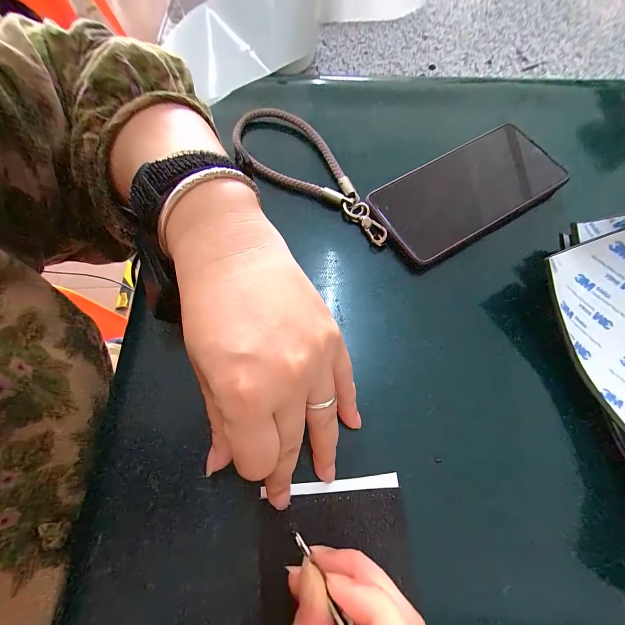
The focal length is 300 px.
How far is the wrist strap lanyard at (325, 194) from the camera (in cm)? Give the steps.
Opposite edges: (232, 141), (387, 231)
True span ≈ 15.8 cm
Span in pixels = √((387 - 232)² + (231 - 141)²) = 179 px
Distance from the camera = focal length · true span / span in pixels = 300 · 15.8 / 179 = 26.5 cm
